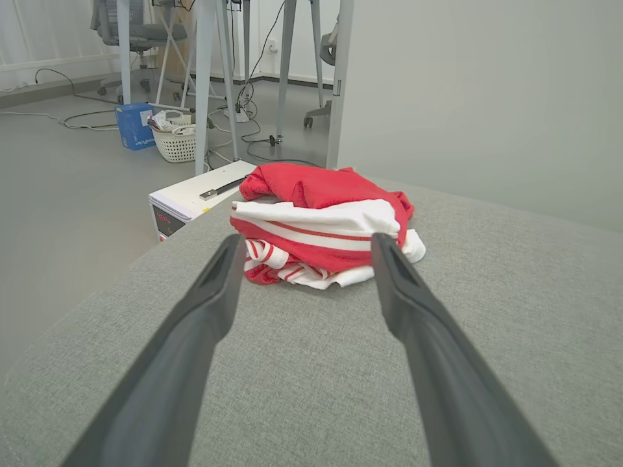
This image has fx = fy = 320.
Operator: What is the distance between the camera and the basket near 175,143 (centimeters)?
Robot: 131.9
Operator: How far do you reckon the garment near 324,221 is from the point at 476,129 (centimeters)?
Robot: 50.8
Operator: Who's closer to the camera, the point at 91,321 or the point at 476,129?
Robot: point at 91,321
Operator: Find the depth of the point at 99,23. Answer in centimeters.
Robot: 191.7
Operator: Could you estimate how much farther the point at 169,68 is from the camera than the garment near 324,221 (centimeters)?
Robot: 212.0
